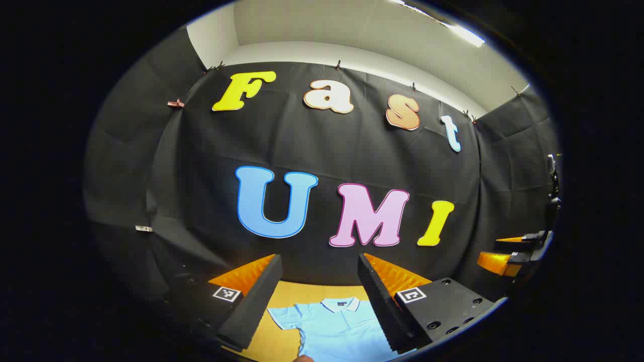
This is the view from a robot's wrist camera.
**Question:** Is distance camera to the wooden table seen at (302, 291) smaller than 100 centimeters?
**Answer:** Yes

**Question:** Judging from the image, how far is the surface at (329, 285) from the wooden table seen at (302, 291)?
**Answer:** Roughly 16.2 centimeters

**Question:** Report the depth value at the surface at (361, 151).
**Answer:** Roughly 68.4 centimeters

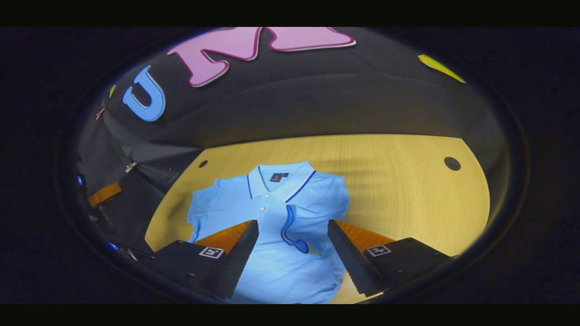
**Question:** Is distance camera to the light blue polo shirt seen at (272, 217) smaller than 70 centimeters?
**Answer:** Yes

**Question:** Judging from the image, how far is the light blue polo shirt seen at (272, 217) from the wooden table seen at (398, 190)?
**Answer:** Roughly 28.4 centimeters

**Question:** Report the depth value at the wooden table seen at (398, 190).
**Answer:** Roughly 24.3 centimeters

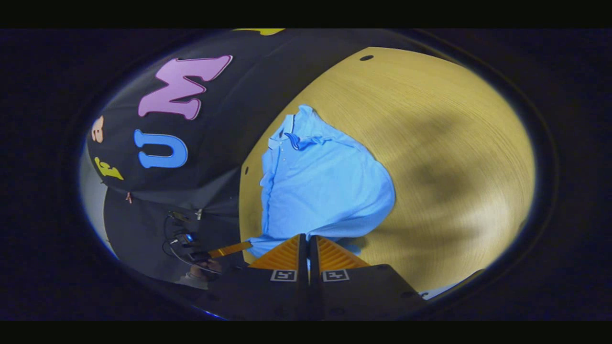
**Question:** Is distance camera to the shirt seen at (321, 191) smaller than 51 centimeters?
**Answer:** Yes

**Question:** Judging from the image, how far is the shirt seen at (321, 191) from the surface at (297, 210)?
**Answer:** Roughly 8.9 centimeters

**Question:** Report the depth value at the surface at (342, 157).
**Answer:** Roughly 27.3 centimeters

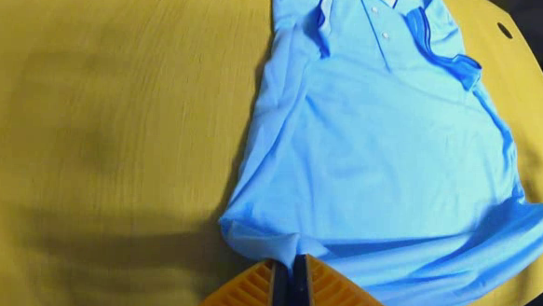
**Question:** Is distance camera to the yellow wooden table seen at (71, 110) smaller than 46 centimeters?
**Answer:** Yes

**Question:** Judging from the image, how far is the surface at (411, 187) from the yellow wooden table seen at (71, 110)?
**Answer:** Roughly 28.8 centimeters

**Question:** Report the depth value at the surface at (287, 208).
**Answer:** Roughly 20.5 centimeters

